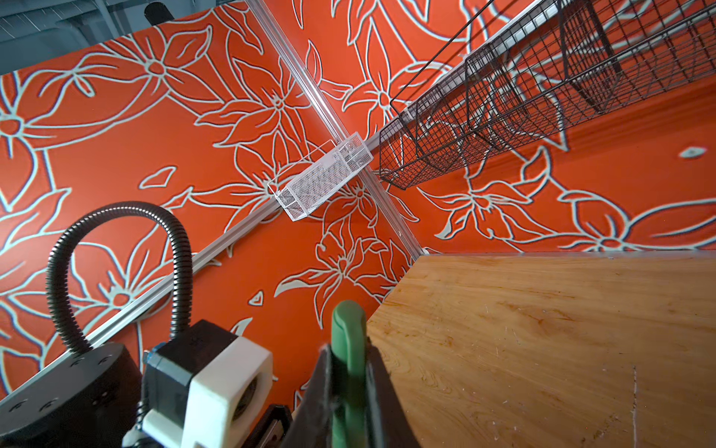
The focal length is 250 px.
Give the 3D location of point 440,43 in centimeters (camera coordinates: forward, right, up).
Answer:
(46.2, 16.7, 30.0)

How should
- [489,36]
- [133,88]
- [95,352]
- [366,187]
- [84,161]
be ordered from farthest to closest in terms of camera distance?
[366,187] > [133,88] > [84,161] > [489,36] > [95,352]

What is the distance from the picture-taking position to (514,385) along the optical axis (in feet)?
1.20

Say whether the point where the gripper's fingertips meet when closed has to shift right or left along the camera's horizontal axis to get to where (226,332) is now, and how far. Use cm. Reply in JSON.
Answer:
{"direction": "left", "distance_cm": 6.3}

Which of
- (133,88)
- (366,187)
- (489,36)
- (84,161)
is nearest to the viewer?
(489,36)

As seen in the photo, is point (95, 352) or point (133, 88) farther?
point (133, 88)

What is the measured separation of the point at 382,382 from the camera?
73 mm

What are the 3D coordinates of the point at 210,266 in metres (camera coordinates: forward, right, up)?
(0.629, -0.349, -0.118)

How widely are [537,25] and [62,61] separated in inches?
36.44

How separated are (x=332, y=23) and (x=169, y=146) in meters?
0.49

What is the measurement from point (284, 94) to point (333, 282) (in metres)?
0.56

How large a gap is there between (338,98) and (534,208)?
570 millimetres

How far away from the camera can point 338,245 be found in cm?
78.8

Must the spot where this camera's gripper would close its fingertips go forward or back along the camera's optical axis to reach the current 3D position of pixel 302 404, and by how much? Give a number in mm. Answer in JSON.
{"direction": "back", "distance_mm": 28}

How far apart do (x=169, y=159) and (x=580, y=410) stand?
867mm

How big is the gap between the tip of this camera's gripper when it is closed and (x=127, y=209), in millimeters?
184

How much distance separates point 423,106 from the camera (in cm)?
53.8

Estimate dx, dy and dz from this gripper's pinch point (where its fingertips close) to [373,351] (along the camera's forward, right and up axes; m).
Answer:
(-0.006, 0.009, 0.006)

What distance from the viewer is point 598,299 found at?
38.7 centimetres

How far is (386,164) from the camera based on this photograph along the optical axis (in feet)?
2.51

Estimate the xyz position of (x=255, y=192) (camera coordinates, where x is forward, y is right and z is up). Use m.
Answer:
(0.701, -0.264, 0.064)

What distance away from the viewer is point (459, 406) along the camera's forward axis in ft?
1.28

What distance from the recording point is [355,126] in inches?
30.35

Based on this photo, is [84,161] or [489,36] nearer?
[489,36]

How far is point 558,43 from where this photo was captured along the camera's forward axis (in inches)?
13.65

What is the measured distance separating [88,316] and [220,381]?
0.66m
